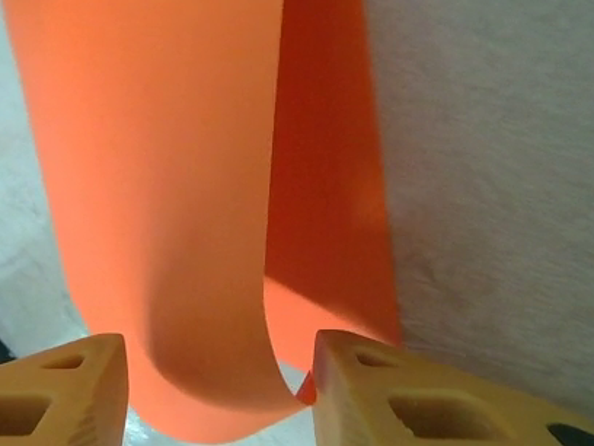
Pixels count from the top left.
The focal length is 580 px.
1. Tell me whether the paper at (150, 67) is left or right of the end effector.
left
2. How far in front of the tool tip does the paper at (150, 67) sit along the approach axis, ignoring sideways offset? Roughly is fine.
approx. 1in
